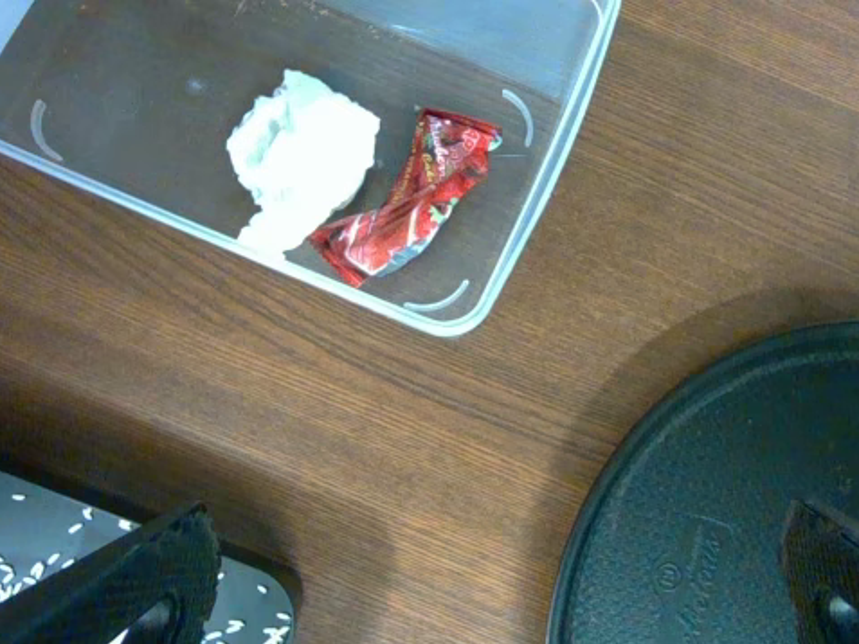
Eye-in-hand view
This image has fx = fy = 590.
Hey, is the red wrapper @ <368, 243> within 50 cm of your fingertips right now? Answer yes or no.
Yes.

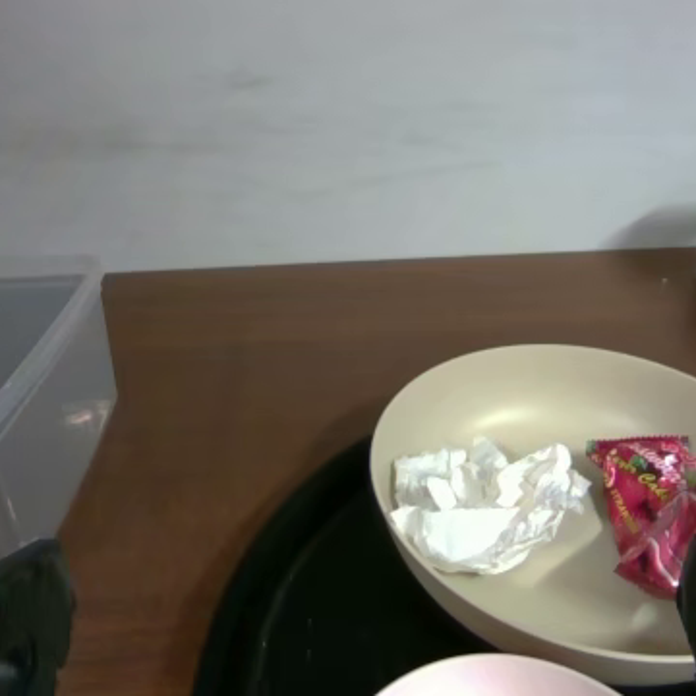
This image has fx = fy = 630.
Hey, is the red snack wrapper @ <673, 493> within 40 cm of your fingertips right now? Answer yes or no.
Yes.

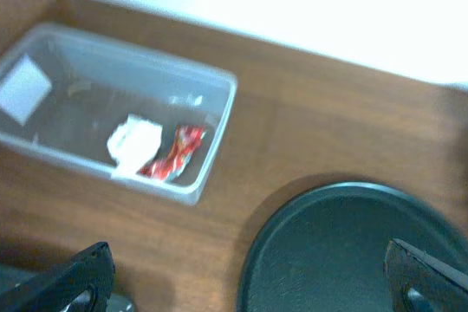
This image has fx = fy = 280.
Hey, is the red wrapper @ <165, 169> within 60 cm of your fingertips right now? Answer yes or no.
Yes.

